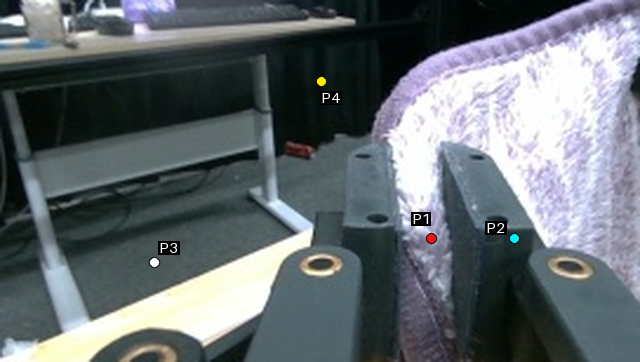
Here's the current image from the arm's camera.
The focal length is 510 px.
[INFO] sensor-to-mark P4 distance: 247 cm
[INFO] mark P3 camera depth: 170 cm
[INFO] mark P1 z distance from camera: 9 cm
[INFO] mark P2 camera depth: 7 cm
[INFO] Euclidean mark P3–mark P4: 120 cm
